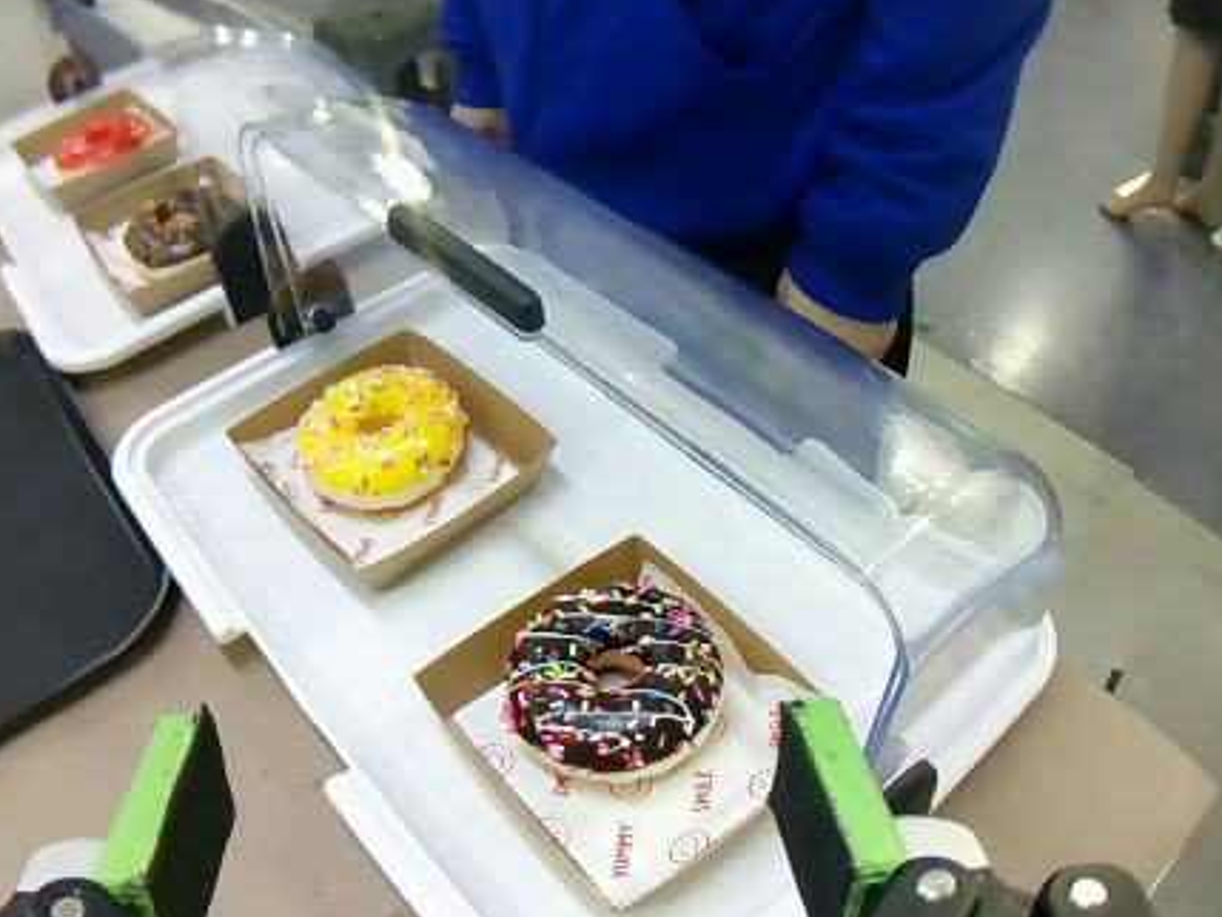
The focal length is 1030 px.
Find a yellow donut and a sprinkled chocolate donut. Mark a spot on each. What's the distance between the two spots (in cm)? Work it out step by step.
Yellow donut: at (383, 437), depth ≈ 54.9 cm
Sprinkled chocolate donut: at (585, 724), depth ≈ 41.2 cm
Difference across the image ≈ 15.7 cm
Depth difference = 54.9 - 41.2 = 13.7 cm
Total distance = √(difference across the image² + depth difference²) = √(15.7² + 13.7²) = 20.8 cm
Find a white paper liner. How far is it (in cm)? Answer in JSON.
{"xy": [371, 536], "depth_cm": 53.3}
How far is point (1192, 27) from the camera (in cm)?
178.1
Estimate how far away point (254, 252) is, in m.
0.674
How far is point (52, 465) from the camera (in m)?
0.597
